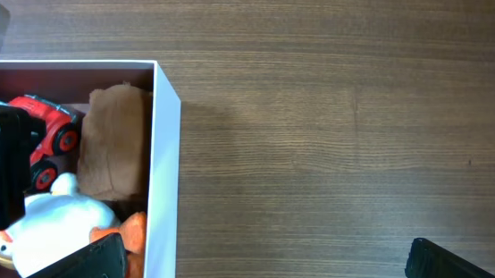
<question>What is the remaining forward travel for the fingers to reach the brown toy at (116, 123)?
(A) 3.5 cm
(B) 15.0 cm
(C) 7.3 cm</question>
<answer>(B) 15.0 cm</answer>
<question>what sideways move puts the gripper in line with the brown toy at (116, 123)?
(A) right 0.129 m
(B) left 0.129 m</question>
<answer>(B) left 0.129 m</answer>
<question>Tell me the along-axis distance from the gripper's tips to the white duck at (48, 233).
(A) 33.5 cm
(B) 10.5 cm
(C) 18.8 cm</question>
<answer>(B) 10.5 cm</answer>
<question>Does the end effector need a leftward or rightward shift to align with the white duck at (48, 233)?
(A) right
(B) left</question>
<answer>(B) left</answer>
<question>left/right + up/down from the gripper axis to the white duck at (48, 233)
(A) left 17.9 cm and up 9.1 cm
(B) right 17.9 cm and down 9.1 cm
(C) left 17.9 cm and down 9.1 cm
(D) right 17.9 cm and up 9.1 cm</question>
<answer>(C) left 17.9 cm and down 9.1 cm</answer>
